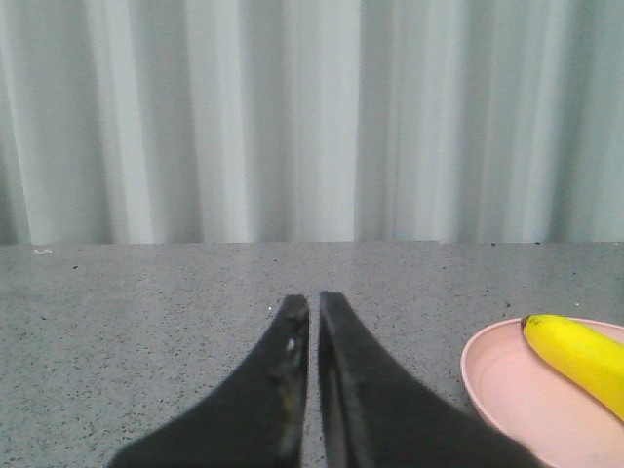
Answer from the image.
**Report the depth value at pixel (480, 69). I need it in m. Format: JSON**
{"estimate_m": 0.650}

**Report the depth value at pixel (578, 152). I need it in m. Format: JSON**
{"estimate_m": 0.680}

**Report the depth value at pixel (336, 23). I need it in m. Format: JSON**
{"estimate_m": 0.642}

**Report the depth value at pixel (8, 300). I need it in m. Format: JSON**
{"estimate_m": 0.519}

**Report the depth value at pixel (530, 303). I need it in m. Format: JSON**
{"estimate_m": 0.509}

